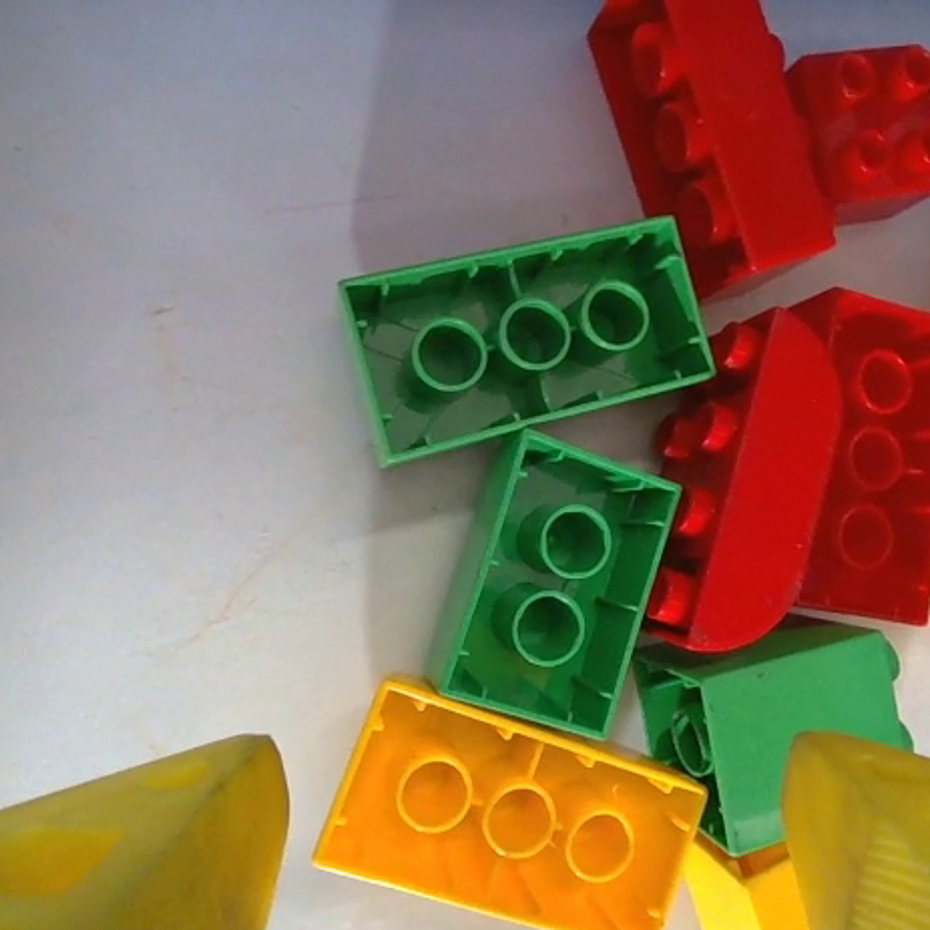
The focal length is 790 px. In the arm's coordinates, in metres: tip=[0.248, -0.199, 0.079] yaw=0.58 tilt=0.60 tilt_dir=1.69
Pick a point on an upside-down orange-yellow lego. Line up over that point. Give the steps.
Upside-down orange-yellow lego: at (511, 814)
Going straight down, the gripper lands at: (464, 708)
Error right in the picture ≈ 0.009 m
Error up in the picture ≈ -0.019 m
Picture right, in the arm's axes = (cos(yaw), sin(yaw)) = (cos(0.58), sin(0.58)) = (0.836, 0.548)
Picture up, in the arm's axes = (-sin(yaw), cos(yaw)) = (-0.548, 0.836)
Move = error right × picture right + error up × picture up = 0.009 × (0.836, 0.548) + (-0.019) × (-0.548, 0.836) = (0.018, -0.011) m
Target = tip + move = (0.248, -0.199) + (0.018, -0.011) = (0.266, -0.210) m
Length of the move = √(0.018² + (-0.011)²) = 0.021 m
Lined up before the move (within 0.02 m)? 0.021 ≥ 0.02, so no
